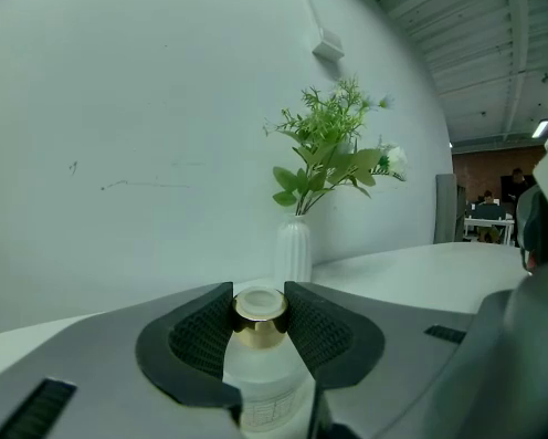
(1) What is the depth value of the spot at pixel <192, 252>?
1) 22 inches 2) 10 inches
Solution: 2
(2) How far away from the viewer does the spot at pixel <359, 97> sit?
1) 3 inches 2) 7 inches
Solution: 2
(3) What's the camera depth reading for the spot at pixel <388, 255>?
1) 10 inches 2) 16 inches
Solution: 2
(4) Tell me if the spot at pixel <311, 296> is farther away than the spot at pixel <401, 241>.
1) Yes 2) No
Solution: 2
